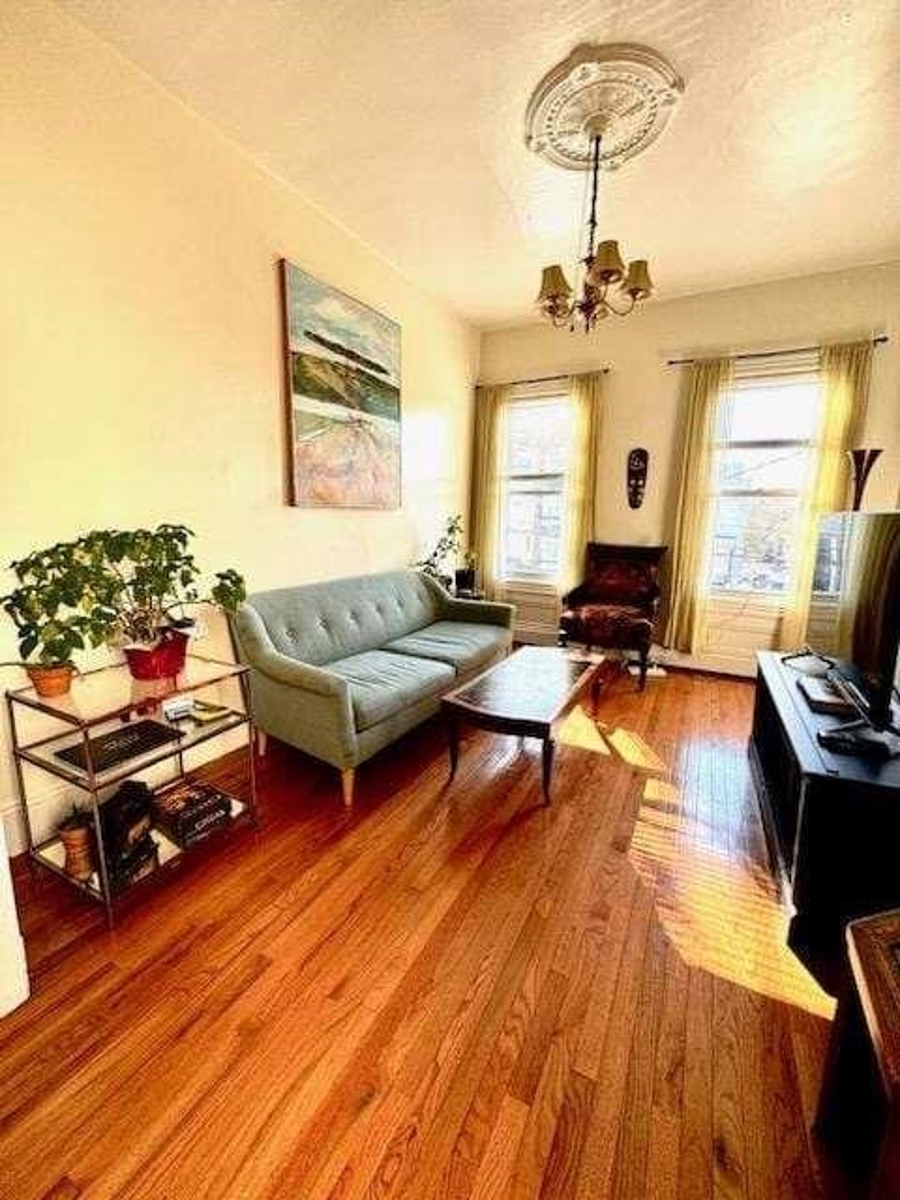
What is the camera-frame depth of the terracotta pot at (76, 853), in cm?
168.7
